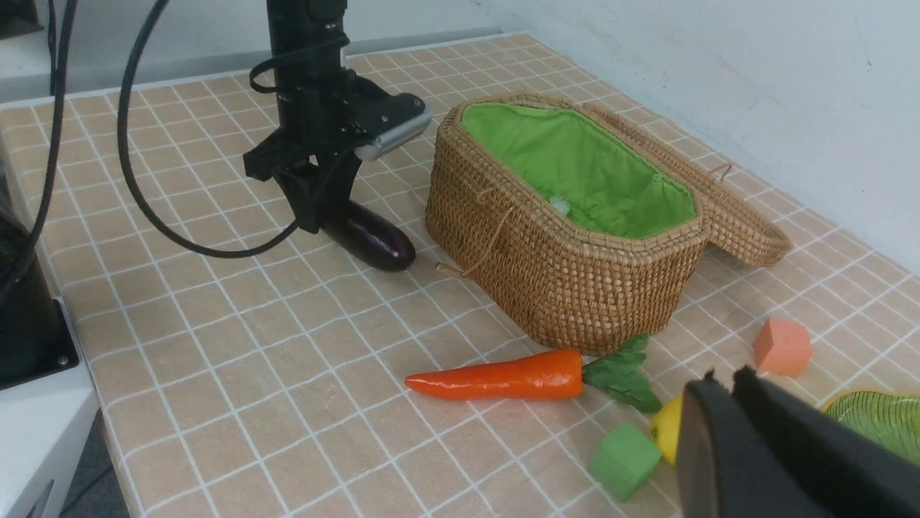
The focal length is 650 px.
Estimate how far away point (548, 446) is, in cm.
50.7
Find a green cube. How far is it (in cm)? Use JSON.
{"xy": [627, 455], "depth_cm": 46.9}
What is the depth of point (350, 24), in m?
1.090
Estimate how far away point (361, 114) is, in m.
0.512
